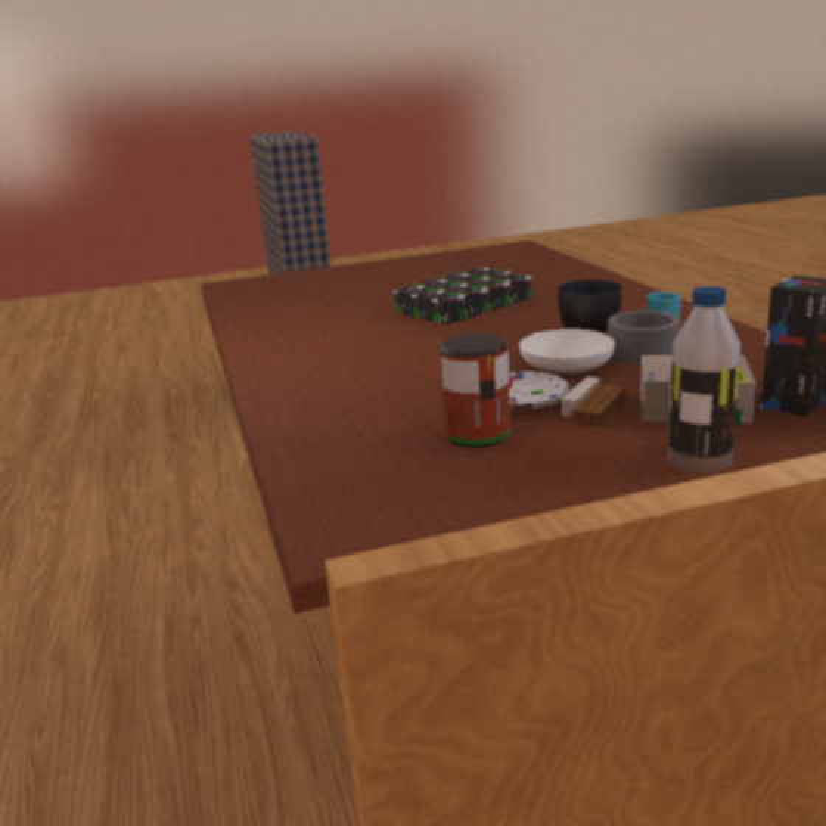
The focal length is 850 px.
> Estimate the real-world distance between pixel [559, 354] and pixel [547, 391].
14.1cm
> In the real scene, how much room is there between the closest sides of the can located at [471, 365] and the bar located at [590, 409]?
7.3cm
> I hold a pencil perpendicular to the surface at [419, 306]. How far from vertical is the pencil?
90°
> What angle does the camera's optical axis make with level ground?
22°
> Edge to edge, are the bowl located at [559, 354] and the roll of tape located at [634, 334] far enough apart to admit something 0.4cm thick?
yes
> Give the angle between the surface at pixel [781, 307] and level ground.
90°
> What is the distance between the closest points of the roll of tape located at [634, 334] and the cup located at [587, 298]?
1.3cm
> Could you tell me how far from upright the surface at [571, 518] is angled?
90°
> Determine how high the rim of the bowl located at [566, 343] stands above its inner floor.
3.2cm
